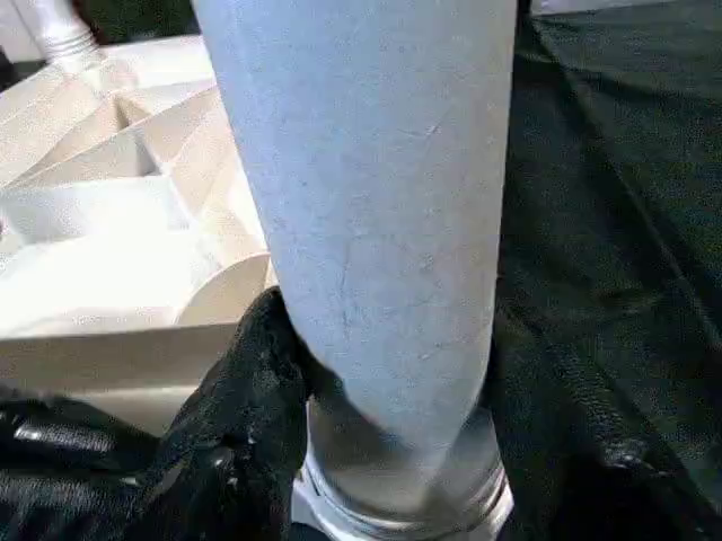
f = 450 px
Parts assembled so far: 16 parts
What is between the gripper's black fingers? A thick, pale grey cylinder, like a tube or post, is between the fingers.
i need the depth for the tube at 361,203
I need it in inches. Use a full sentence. The tube at 361,203 has a depth from the camera of 2.4in.
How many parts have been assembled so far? So far, 16 parts have been assembled.
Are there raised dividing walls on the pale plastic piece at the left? Yes, there are.
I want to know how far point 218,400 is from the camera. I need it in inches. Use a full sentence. The estimated depth of point 218,400 from the camera is 2.8in.
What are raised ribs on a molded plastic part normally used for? They are normally used to make the part stiffer and stronger.
